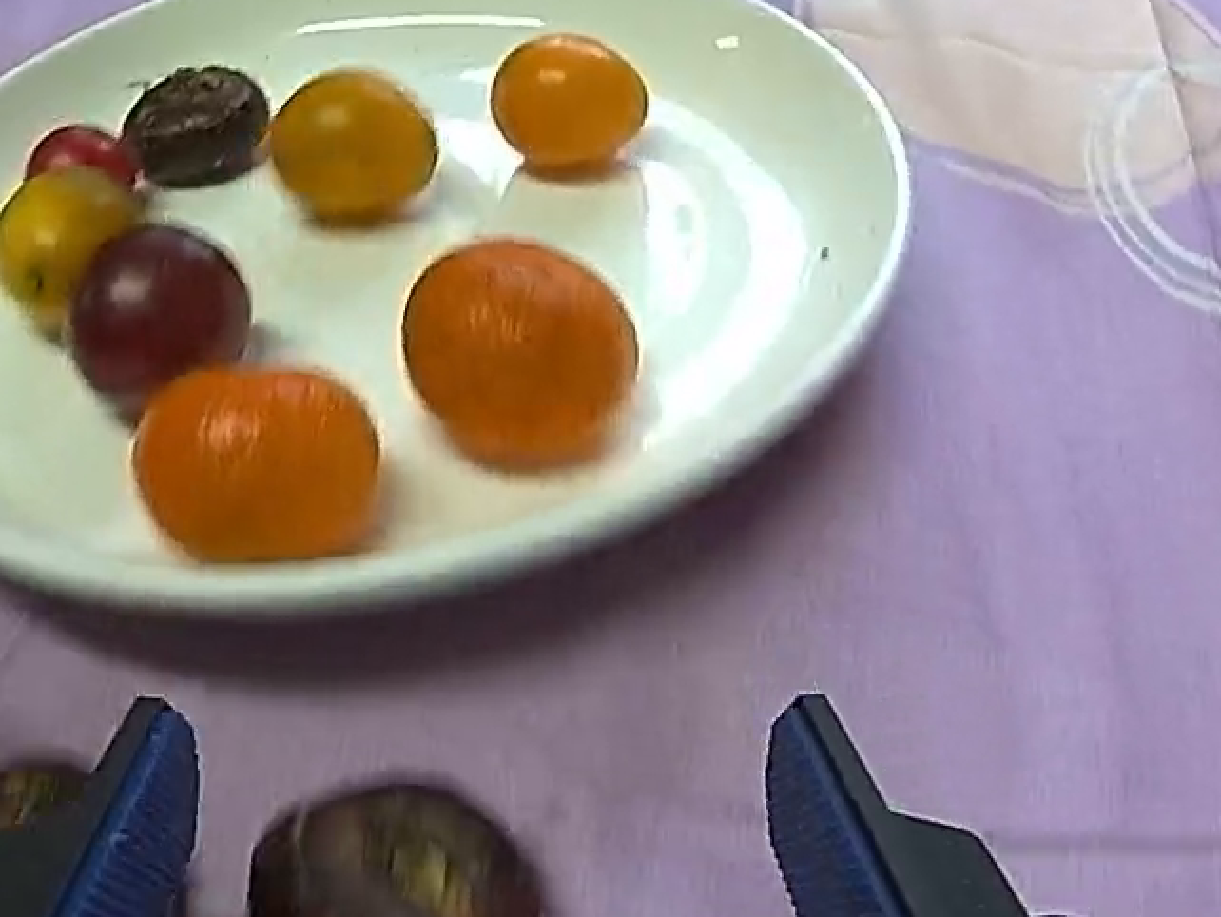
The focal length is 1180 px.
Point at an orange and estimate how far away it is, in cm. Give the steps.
Position in the image: (516, 333)
Endpoints: (409, 297), (618, 410)
Span in pixels = sqrt((618 - 409)^2 + (410 - 297)^2) = 238 px
Physical span: about 4.4 cm
Distance = focal length * physical span / span in pixels = 1180 * 4.4 / 238 = 21.8 cm
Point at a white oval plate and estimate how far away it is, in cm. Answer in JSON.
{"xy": [748, 221], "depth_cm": 27.2}
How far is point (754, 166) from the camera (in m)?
0.28
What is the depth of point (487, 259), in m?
0.21
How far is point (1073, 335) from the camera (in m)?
0.24
